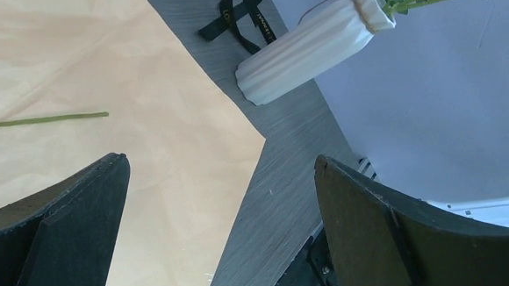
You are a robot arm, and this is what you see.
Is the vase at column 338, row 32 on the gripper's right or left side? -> right
